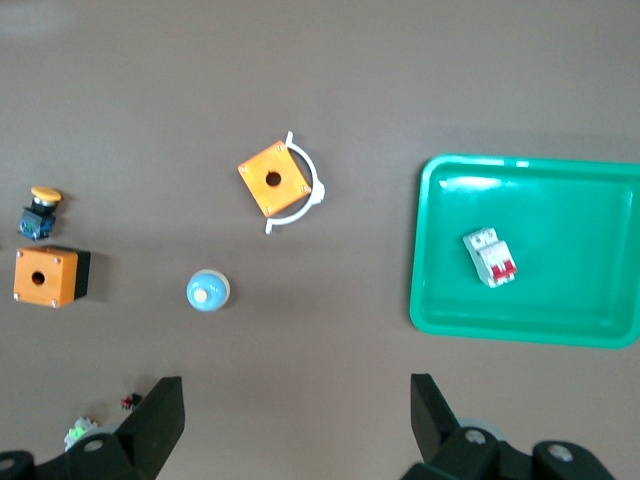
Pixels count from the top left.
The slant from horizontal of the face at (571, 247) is 0 deg.
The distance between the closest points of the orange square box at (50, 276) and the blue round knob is 17.2 centimetres.
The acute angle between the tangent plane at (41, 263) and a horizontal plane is 1 deg.
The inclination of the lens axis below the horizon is 82 deg.
